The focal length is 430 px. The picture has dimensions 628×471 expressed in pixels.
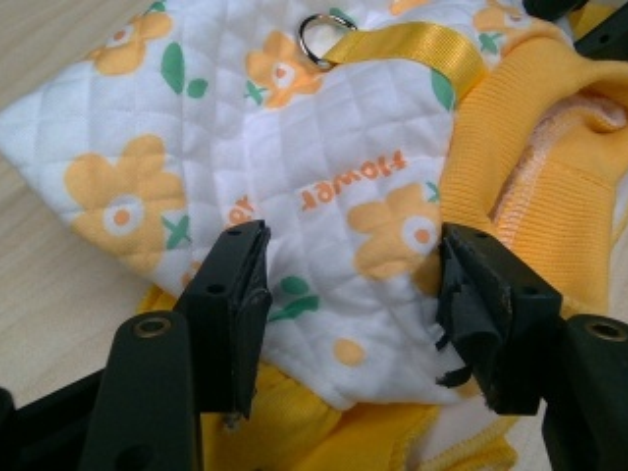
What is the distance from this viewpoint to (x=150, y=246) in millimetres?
103

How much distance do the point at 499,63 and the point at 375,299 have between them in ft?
0.276

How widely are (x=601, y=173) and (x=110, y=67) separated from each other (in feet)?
0.448

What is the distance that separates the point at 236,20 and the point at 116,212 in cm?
6.9

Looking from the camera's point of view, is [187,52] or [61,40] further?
[61,40]

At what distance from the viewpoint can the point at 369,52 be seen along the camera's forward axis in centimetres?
12.2

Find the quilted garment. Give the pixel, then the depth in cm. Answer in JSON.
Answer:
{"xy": [334, 148], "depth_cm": 11.7}

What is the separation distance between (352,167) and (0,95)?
0.144 metres

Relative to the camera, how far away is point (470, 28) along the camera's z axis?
0.127 metres

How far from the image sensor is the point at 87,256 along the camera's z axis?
0.426 ft

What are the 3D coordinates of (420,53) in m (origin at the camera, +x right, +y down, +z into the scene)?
(0.030, -0.052, 0.121)

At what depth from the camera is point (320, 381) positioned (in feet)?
0.293

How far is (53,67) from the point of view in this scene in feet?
0.565

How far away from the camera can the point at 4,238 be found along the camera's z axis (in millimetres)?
132

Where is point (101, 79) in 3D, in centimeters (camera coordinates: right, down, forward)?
(-5.0, -3.7, 10.0)

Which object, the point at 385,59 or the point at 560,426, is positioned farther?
the point at 385,59

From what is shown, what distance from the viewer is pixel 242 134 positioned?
11.5cm

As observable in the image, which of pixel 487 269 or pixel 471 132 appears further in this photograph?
pixel 471 132
